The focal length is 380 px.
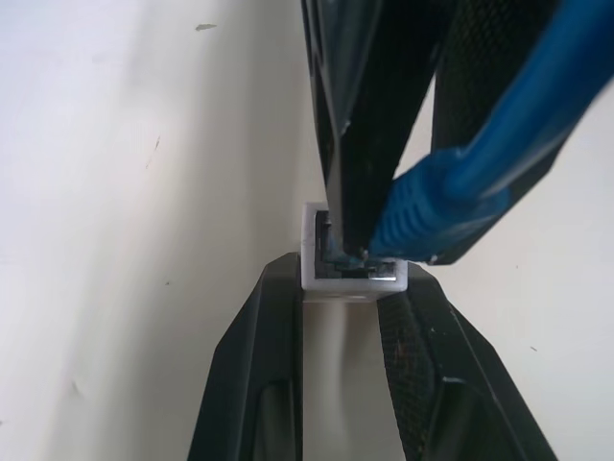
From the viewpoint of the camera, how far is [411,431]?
6.8 cm

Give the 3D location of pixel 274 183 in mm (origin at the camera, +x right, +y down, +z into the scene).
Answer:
(-10, -15, 116)

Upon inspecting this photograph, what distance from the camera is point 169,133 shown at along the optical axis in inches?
4.79

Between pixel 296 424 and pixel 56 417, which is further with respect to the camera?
pixel 56 417

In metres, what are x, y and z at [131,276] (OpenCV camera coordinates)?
(-0.049, 0.012, 0.104)

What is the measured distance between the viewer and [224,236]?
0.11m

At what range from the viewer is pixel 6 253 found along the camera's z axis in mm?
104

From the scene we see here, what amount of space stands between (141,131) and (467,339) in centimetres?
11.1

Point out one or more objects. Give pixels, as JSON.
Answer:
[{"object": "white coupler", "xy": [350, 265]}]

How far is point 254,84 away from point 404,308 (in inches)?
3.73

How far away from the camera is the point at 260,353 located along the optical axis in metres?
0.06

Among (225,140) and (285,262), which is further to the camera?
(225,140)

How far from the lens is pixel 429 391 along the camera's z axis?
61mm

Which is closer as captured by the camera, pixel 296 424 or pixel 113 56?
pixel 296 424

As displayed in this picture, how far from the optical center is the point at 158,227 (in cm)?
11.0

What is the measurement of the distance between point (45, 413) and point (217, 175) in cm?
7.7

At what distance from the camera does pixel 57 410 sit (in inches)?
3.65

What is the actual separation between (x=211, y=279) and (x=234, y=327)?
0.04m
